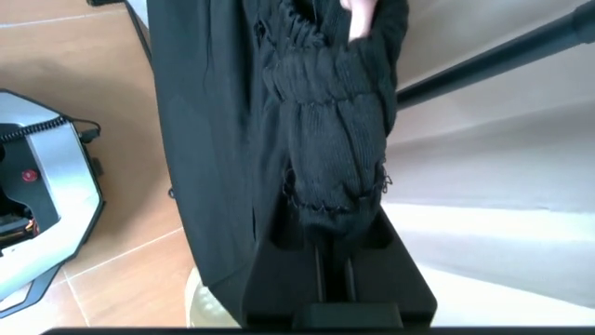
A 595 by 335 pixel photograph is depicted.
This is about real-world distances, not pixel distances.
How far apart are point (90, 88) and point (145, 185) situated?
1.214 feet

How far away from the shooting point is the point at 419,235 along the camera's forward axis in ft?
2.341

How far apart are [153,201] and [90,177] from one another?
0.303m

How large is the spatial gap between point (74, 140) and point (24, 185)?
154mm

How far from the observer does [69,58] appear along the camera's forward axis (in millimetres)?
985

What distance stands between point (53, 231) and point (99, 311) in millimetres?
424

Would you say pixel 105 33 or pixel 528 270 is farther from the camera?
pixel 105 33

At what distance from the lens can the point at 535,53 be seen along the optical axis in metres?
0.196

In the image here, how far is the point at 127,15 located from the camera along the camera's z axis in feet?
3.514

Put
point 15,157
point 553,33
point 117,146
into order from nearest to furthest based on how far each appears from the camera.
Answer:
point 553,33 < point 15,157 < point 117,146

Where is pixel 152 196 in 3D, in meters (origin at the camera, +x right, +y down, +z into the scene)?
(-0.500, 0.105, 1.069)

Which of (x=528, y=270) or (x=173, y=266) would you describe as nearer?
(x=528, y=270)

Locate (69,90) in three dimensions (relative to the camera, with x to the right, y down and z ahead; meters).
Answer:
(-0.732, -0.251, 0.978)

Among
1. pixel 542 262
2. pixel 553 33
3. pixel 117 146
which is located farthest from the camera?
pixel 117 146

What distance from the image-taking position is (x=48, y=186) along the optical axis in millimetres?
747

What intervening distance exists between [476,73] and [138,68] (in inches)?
44.20

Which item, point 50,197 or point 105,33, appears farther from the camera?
point 105,33

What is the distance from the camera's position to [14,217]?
0.755 metres

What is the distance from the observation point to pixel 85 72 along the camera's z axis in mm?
1002

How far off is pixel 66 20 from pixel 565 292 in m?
1.447

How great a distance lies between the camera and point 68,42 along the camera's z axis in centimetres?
98.7

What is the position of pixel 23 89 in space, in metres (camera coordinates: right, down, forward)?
(-0.836, -0.241, 0.927)

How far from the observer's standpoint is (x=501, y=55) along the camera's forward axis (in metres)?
0.214
